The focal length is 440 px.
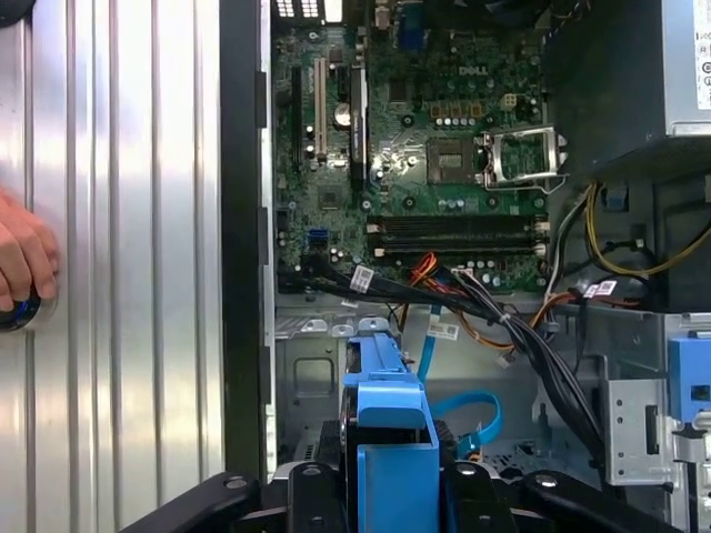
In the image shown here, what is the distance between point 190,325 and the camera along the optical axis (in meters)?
0.411

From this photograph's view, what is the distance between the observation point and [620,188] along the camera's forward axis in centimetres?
40.9

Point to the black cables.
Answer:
(556, 368)

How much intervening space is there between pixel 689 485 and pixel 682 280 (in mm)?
189

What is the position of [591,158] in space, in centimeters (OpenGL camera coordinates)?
(18.5, 8.8, -33.9)

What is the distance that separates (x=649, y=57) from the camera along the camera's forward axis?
27.3cm

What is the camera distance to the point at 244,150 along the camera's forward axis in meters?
0.238

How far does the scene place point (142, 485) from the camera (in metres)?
0.409

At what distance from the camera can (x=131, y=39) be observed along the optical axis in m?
0.413

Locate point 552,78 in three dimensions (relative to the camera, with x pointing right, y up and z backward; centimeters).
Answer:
(18.2, 17.6, -39.8)

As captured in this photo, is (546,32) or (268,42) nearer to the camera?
(268,42)

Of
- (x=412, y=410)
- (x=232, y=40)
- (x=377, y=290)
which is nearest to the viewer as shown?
(x=412, y=410)

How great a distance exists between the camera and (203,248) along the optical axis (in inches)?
16.28

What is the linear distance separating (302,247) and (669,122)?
277 millimetres

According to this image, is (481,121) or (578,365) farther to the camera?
(481,121)

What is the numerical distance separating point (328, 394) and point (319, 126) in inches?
9.57

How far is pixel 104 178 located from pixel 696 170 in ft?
1.669

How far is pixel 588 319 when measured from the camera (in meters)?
0.329
